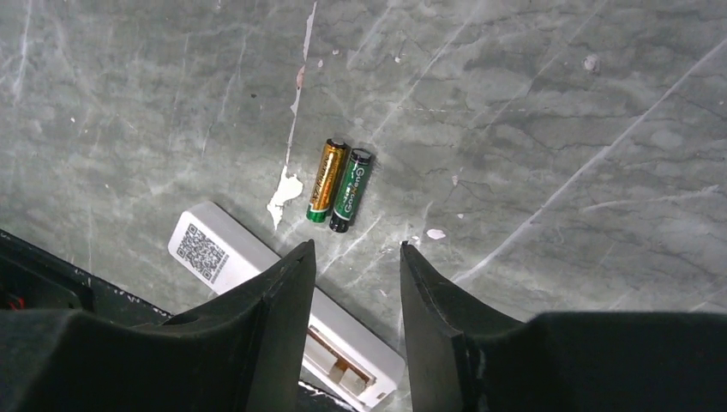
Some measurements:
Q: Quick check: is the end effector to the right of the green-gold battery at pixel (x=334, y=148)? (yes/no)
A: yes
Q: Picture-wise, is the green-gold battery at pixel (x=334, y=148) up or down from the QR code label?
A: up
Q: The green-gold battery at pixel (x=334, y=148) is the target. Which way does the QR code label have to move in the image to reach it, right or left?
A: right
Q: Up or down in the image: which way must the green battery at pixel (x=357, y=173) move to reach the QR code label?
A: down
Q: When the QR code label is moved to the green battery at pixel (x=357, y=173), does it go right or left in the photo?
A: right
